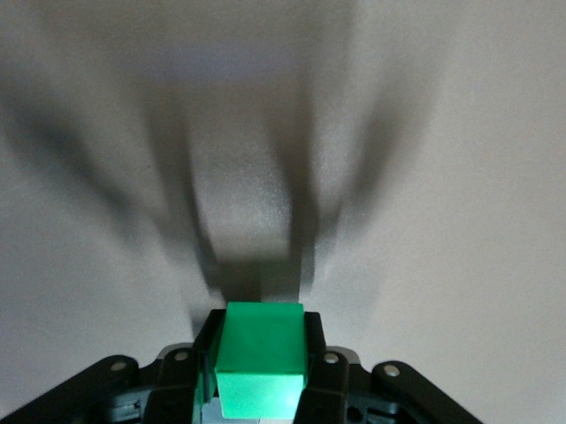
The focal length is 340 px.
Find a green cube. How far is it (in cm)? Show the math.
Location: (260, 370)
Edge pixels: (217, 360), (306, 361)
Size in pixels = sqrt((306 - 217)^2 + (361 - 360)^2) = 89 px
True size ≈ 3.2 cm
Distance = focal length * true size / size in pixels = 340 * 3.2 / 89 = 12.2 cm
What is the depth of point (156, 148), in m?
0.115
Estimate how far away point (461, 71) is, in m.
0.102
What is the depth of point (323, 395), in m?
0.092
